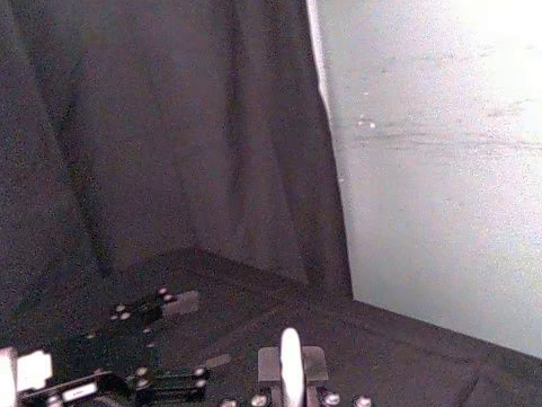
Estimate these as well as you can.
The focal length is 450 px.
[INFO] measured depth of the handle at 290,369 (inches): 5.5
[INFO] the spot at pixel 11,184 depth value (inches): 26.1
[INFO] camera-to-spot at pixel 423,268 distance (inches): 33.5
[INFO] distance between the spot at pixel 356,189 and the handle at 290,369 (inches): 30.9
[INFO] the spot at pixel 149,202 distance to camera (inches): 31.8
